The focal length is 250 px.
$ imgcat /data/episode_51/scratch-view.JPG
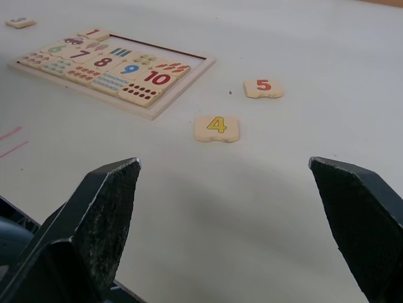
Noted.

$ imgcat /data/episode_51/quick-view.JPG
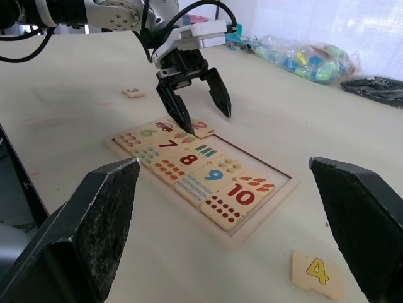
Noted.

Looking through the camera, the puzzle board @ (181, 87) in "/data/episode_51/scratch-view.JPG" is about 26.8 centimeters away.
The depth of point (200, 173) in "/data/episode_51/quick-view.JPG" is 28.2 centimeters.
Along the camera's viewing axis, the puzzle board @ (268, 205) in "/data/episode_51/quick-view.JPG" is 25.8 centimeters out.
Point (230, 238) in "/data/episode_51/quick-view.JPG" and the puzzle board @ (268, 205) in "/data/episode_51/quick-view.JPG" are 6.3 centimeters apart.
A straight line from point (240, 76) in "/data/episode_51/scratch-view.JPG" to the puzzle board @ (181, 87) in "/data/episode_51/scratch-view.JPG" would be 7.4 centimeters long.
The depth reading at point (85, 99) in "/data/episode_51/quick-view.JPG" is 40.6 centimeters.
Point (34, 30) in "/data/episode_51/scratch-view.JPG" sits 36.4 centimeters from the camera.
